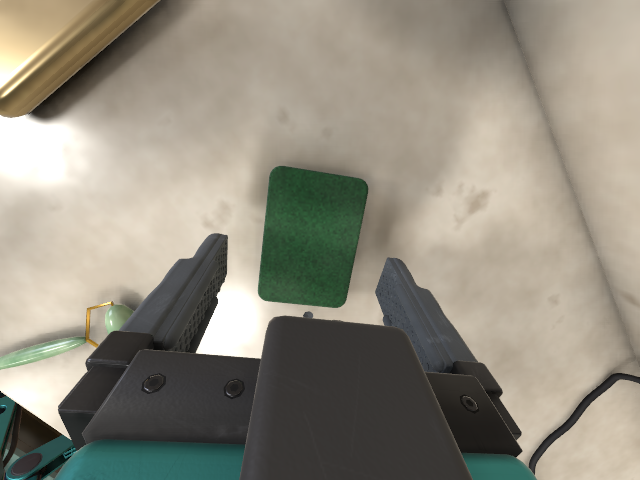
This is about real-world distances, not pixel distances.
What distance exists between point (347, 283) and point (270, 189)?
0.084m

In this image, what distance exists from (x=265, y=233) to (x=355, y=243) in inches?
2.41

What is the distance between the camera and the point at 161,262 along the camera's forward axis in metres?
0.201

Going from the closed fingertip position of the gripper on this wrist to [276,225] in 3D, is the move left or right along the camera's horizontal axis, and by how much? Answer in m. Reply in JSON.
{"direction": "left", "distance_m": 0.021}

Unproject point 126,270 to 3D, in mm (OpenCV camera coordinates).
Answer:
(-152, 24, 200)

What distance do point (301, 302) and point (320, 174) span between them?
0.091 m

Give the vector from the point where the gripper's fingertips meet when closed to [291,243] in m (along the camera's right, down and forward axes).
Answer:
(-0.011, -0.013, 0.014)

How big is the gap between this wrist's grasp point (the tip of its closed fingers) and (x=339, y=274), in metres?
0.033

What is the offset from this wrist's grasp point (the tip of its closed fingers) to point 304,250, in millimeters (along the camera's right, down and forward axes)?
(-3, -9, 16)

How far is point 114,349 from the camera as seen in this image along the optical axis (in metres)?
0.072

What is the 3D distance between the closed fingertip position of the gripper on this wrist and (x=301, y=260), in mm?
19

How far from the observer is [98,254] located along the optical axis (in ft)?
0.640

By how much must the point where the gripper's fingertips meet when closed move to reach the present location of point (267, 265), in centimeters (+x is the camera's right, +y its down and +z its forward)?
(-2.8, 0.2, 1.7)

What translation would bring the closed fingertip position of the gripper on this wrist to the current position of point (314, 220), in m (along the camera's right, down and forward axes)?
(0.004, -0.029, 0.011)

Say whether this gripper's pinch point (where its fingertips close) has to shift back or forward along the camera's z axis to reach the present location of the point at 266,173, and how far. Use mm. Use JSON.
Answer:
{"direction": "forward", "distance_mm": 32}

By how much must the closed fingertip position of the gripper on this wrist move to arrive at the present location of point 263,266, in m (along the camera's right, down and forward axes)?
(-0.031, 0.002, 0.017)

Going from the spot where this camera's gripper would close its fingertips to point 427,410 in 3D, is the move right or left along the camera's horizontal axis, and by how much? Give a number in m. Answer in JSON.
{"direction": "right", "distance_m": 0.025}

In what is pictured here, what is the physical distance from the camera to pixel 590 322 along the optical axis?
0.251 m

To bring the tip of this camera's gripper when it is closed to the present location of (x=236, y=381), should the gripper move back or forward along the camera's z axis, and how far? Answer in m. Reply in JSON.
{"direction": "back", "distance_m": 0.096}

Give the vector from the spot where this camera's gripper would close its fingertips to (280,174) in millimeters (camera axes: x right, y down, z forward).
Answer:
(-17, -57, 2)
